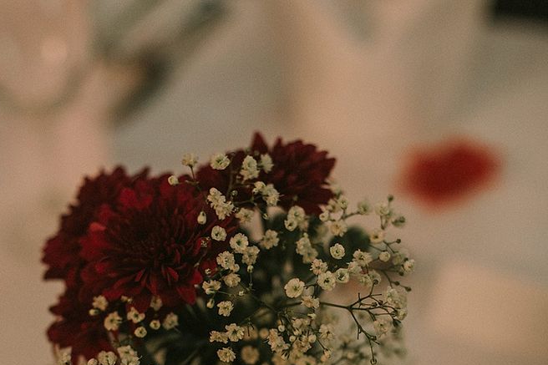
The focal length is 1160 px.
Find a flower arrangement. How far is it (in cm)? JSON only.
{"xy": [216, 301], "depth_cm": 50.3}
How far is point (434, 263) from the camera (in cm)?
83.0
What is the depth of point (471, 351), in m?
0.760
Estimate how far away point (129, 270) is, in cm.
46.4
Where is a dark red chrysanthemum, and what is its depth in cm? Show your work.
Pixel: (151, 245)
Edges: (83, 274), (233, 217)
Size in pixels = √((233 − 83)² + (274 − 217)²) = 160 px
Actual size ≈ 6.4 cm
Distance from the camera = focal length × actual size / size in pixels = 1160 × 6.4 / 160 = 46.4 cm
